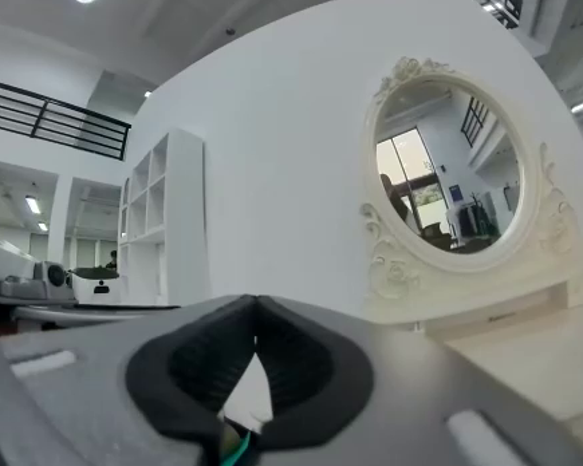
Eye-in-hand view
Along the viewing direction, how far away is the surface at (235, 110)? Round it.

Close to 1.08 metres.

depth from camera for the surface at (216, 244)
Round it.

Its depth is about 1.08 metres.

Identify the one closer to the camera: the surface at (140, 131) or the surface at (188, 58).

The surface at (140, 131), it seems.

how far past the surface at (284, 111) is the surface at (247, 60), depth-wise
Round it.

The surface at (247, 60) sits 0.18 metres further back.

What's the camera's distance to the surface at (224, 243)? Round it.

About 1.05 metres.

Give me the direct distance from the surface at (140, 131) to the surface at (284, 111). Round it.

Straight line: 2.69 metres.

